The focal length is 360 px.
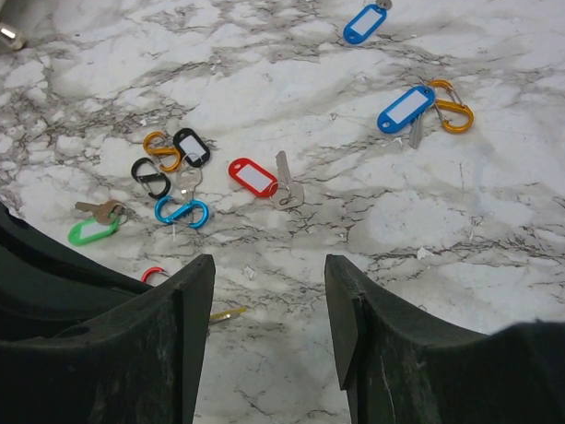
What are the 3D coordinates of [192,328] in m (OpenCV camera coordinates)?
(-0.028, 0.036, 0.110)

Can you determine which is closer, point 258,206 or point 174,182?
point 258,206

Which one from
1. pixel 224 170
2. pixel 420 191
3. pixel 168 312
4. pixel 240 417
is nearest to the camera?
pixel 168 312

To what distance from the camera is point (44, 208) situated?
34.3 cm

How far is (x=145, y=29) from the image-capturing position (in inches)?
16.08

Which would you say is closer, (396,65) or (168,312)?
(168,312)

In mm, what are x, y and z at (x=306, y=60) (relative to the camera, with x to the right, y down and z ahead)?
(22, -139, 333)

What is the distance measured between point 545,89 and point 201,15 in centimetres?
33.4

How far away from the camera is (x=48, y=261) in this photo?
0.387 feet

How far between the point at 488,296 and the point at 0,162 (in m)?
0.468

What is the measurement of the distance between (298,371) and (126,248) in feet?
0.566

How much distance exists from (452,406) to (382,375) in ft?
0.073

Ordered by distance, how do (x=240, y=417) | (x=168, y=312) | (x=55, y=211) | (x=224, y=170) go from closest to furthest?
(x=168, y=312) < (x=240, y=417) < (x=224, y=170) < (x=55, y=211)

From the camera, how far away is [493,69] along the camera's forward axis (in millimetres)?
283

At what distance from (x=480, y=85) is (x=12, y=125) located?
470 millimetres

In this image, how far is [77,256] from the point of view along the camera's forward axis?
135 millimetres

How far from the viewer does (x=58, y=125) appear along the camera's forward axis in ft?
1.255

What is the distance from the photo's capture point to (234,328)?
25.5cm

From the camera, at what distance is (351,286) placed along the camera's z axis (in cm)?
10.5

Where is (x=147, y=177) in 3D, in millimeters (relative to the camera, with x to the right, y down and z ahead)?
(-119, -30, 319)

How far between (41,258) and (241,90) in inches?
10.21

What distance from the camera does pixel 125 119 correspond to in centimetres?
36.2
